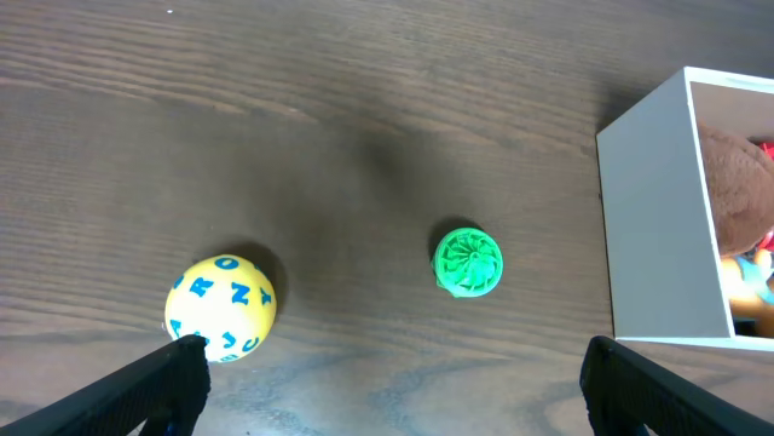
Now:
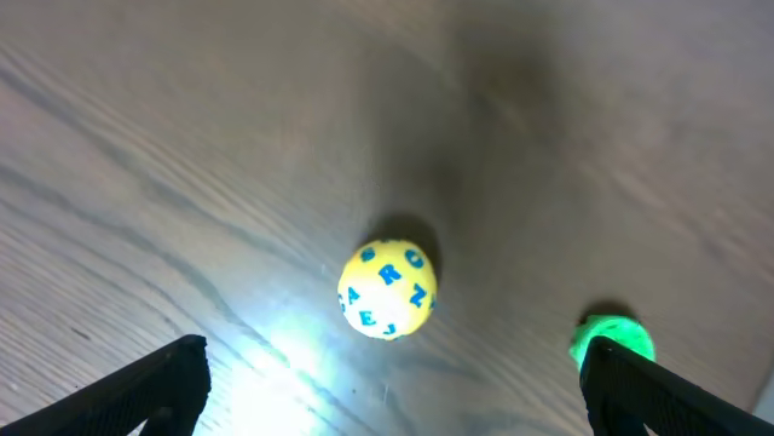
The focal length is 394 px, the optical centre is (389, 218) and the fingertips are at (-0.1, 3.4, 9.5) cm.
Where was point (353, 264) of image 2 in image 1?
[170, 297]
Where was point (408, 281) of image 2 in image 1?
[222, 284]
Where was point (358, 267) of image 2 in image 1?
[171, 296]
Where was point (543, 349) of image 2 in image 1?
[415, 294]
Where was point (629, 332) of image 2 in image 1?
[468, 237]
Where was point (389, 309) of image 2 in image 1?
[216, 320]
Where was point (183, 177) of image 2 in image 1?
out of view
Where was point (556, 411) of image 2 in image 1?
[455, 344]
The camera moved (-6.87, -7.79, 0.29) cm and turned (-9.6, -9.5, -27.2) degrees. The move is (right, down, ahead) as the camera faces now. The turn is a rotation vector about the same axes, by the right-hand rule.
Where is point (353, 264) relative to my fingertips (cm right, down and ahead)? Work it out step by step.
Match in image 1: (170, 297)
Lens distortion: small
Corrected for the turn = (170, 297) rotated by (9.6, 9.5, 27.2) degrees = (251, 143)
Disparity in y = 143 - 264 = -121 px
Pixels from centre = 143 - 218 = -75 px
Depth = (focal length * move down - pixels from centre * move ahead) / disparity = (394 * (-7.79) - (-75) * 0.29) / (-121) = (-3069.26 - (-21.75)) / (-121) = -3047.51 / (-121) = 25.2 cm
Right of the camera = (x - centre x) * depth / focal length = (353 - 389) * 25.2 / 394 = -2.3 cm
Down from the camera = (y - centre y) * depth / focal length = (264 - 218) * 25.2 / 394 = 2.9 cm
From the fingertips = (right, down, depth) - fingertips = (-2.3, 2.9, 25.2) - (-0.1, 3.4, 9.5) = (-2.2, -0.5, 15.7) cm
Between the fingers? no
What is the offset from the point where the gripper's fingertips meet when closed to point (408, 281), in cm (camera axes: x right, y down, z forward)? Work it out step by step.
Match in image 1: (222, 284)
Lens distortion: small
Corrected for the turn = (222, 284) rotated by (9.6, 9.5, 27.2) degrees = (296, 154)
Disparity in y = 154 - 281 = -127 px
Pixels from centre = 154 - 218 = -64 px
Depth = (focal length * move down - pixels from centre * move ahead) / disparity = (394 * (-7.79) - (-64) * 0.29) / (-127) = (-3069.26 - (-18.56)) / (-127) = -3050.7 / (-127) = 24.0 cm
Right of the camera = (x - centre x) * depth / focal length = (408 - 389) * 24.0 / 394 = 1.2 cm
Down from the camera = (y - centre y) * depth / focal length = (281 - 218) * 24.0 / 394 = 3.8 cm
From the fingertips = (right, down, depth) - fingertips = (1.2, 3.8, 24.0) - (-0.1, 3.4, 9.5) = (1.3, 0.4, 14.5) cm
Between the fingers? no
